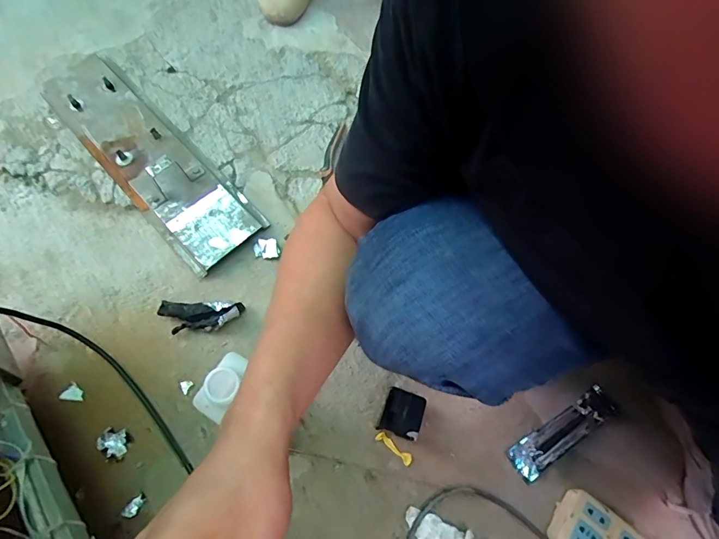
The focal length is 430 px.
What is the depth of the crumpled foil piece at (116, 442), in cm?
60.9
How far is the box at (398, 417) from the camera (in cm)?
62.3
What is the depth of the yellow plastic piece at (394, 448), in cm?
62.4
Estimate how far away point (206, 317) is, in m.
0.664
